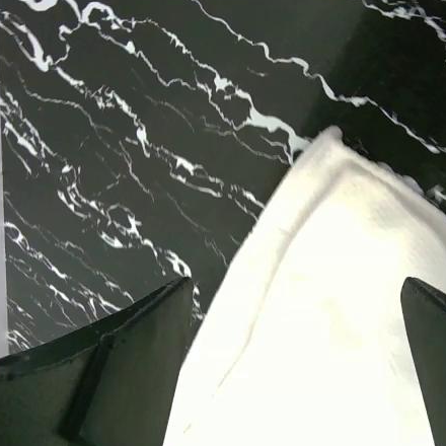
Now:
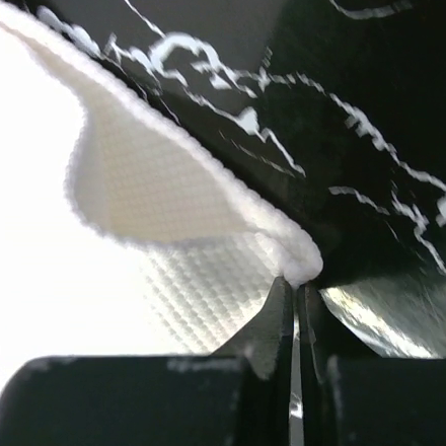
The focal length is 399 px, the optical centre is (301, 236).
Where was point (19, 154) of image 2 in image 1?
[320, 249]
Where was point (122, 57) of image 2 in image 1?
[441, 199]
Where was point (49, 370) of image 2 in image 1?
on the gripper
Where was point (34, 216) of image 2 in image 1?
[317, 291]
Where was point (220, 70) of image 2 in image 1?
out of view
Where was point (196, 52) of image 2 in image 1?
out of view
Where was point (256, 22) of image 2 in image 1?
out of view
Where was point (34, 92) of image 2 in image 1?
[363, 215]
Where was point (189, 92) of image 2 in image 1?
out of view
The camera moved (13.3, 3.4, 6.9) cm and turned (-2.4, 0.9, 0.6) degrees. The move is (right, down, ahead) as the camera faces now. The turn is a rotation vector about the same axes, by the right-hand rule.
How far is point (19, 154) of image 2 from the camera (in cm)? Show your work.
Same point in image 1: (320, 249)
Lens distortion: small
Corrected for the turn = (320, 249) rotated by (2.4, -0.9, -0.6) degrees = (314, 232)
Shift in x = 314 - 19 = 295 px
Pixels from centre = 314 - 301 = 13 px
Depth = (focal length * move right - pixels from centre * move ahead) / shift = (399 * 13.3 - 13 * 6.9) / 295 = (5306.7 - 89.7) / 295 = 5217 / 295 = 17.7 cm
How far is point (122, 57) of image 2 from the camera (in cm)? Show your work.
Same point in image 1: (441, 199)
Lens distortion: small
Corrected for the turn = (441, 199) rotated by (2.4, -0.9, -0.6) degrees = (434, 181)
Shift in x = 434 - 122 = 312 px
Pixels from centre = 434 - 301 = 133 px
Depth = (focal length * move right - pixels from centre * move ahead) / shift = (399 * 13.3 - 133 * 6.9) / 312 = (5306.7 - 917.7) / 312 = 4389 / 312 = 14.1 cm
